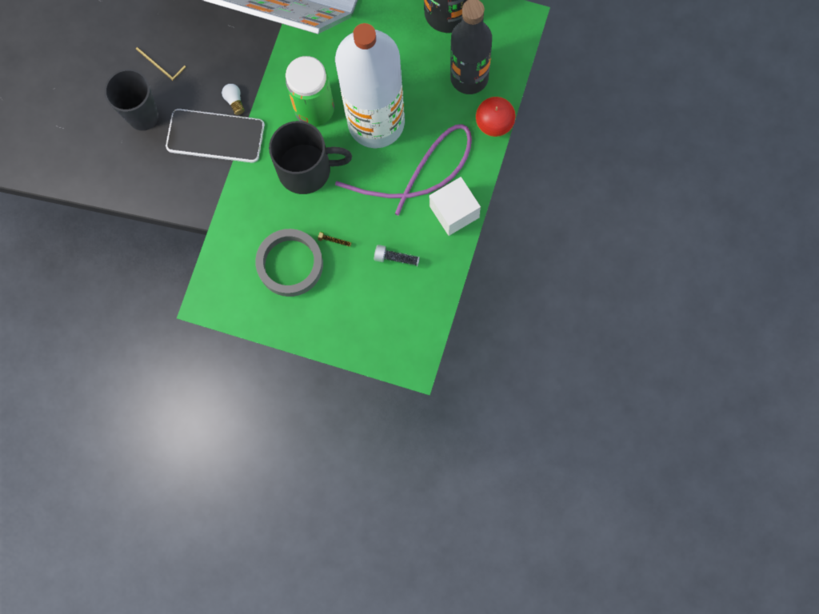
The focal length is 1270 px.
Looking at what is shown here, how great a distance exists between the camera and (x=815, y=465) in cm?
245.1

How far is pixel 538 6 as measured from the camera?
1.995 metres

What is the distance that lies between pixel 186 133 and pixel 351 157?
0.877ft

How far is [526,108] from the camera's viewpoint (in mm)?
2628

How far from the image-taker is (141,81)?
74.69 inches

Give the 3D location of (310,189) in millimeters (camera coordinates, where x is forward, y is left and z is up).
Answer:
(1920, 149, 177)

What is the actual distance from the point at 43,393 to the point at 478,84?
113.7 cm

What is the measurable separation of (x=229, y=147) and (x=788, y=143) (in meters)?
1.239

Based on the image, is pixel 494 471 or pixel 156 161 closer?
pixel 156 161

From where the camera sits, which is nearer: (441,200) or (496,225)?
(441,200)

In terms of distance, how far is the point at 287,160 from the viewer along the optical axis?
1944mm

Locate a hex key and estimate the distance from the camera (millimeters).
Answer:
[159,67], 1985 millimeters

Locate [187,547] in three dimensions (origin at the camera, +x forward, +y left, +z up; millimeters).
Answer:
(2444, 427, -463)

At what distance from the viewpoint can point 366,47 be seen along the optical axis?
1662mm

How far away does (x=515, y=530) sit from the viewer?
2.437 m

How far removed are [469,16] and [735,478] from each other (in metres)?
1.152

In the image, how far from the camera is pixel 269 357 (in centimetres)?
252.3

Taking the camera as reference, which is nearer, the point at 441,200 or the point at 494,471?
the point at 441,200
